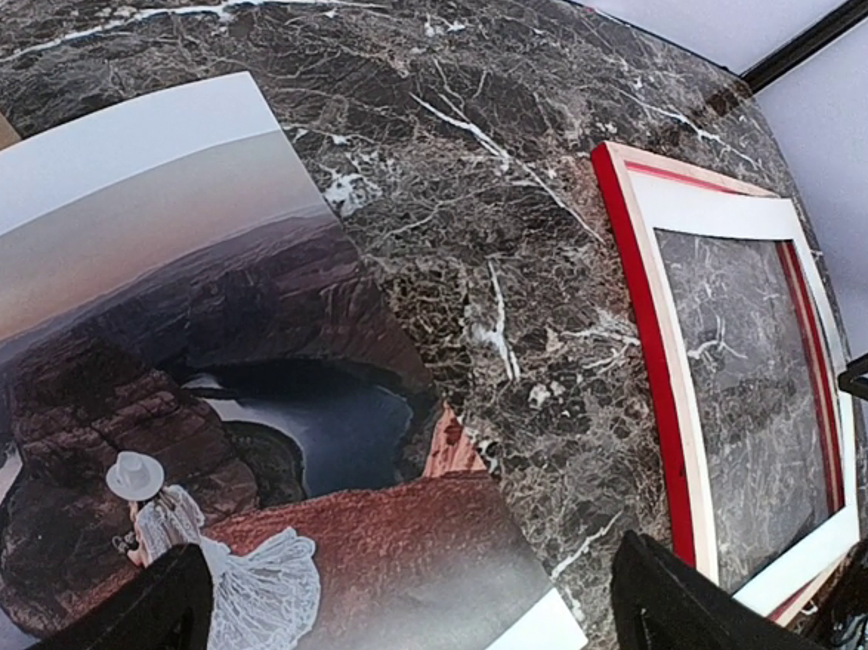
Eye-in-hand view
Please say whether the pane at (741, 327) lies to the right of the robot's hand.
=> Yes.
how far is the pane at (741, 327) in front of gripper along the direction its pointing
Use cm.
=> To be level with the pane at (741, 327), the gripper must still advance 29.3 centimetres.
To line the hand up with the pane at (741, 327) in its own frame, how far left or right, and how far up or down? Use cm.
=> To center the pane at (741, 327) on the tool axis, the gripper moves 30.9 centimetres to the right and 9.2 centimetres down.
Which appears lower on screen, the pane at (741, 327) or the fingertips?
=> The fingertips are lower in the image.
